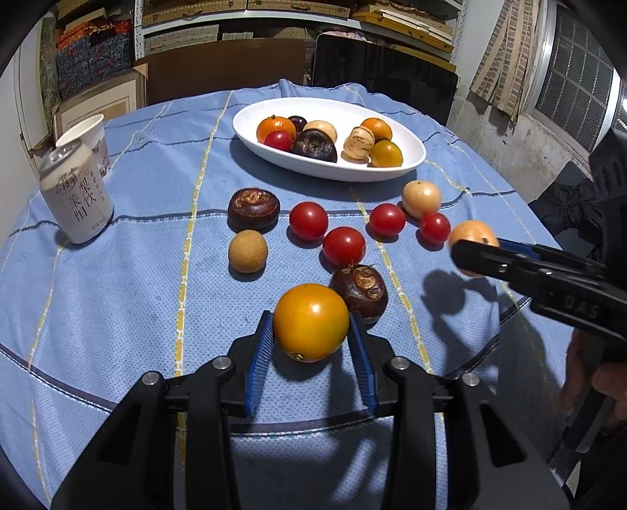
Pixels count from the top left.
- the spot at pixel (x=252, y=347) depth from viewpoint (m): 0.09
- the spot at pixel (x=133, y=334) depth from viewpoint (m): 0.13
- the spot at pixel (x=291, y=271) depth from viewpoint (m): 0.17
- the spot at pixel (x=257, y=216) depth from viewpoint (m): 0.18
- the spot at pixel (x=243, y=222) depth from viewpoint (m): 0.18
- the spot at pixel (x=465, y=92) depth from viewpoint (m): 1.12
